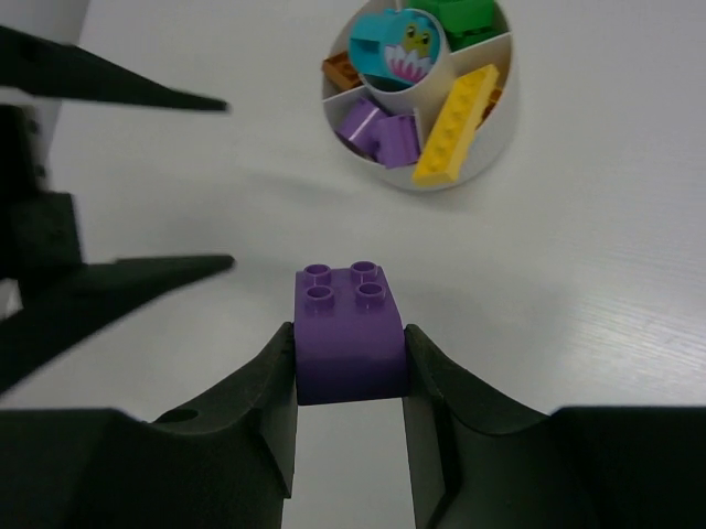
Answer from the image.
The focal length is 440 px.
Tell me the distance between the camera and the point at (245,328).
about 46.3 centimetres
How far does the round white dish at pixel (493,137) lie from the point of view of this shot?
about 32.8 centimetres
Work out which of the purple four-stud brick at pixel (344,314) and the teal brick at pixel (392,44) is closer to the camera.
the purple four-stud brick
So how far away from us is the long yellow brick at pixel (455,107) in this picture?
about 30.3 centimetres
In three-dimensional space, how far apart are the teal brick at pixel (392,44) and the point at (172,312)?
about 38.7 centimetres
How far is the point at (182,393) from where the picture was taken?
about 48.7 centimetres
